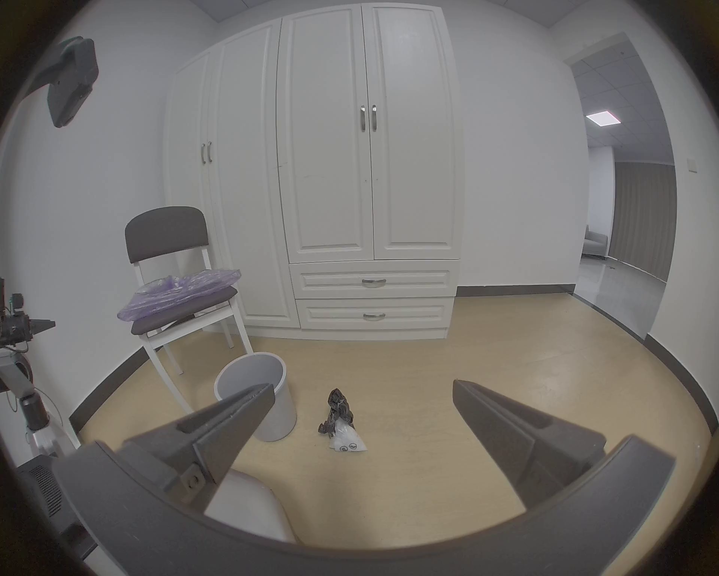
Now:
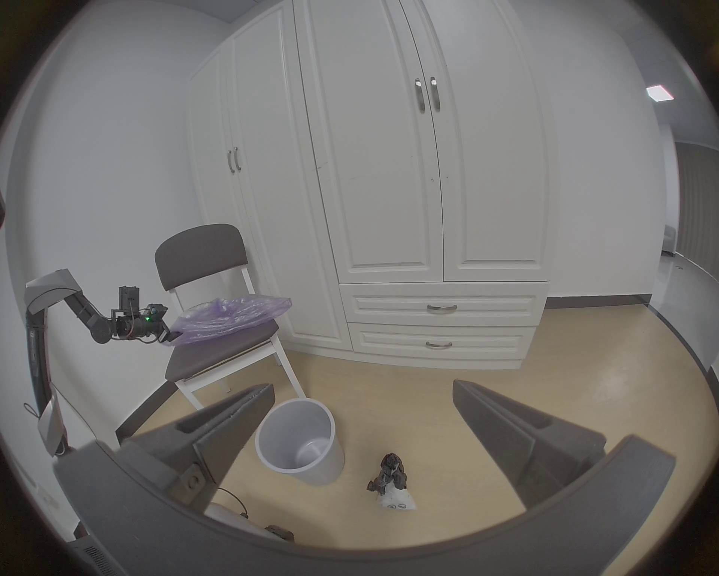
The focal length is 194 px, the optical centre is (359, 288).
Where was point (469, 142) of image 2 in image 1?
[395, 154]
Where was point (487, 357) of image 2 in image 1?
[416, 326]
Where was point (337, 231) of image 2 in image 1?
[290, 218]
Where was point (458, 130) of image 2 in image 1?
[387, 145]
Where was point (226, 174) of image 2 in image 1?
[197, 164]
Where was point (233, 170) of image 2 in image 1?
[204, 161]
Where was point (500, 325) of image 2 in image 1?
[423, 296]
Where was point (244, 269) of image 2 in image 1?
[204, 249]
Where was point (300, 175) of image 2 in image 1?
[263, 170]
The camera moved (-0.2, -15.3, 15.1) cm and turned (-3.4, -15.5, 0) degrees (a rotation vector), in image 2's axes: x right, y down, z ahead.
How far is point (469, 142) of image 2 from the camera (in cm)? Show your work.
Match in image 1: (395, 154)
Lens distortion: too large to triangulate
Estimated depth ~ 43.4 cm
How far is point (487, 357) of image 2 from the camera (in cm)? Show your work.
Match in image 1: (416, 326)
Lens distortion: too large to triangulate
Estimated depth ~ 71.6 cm
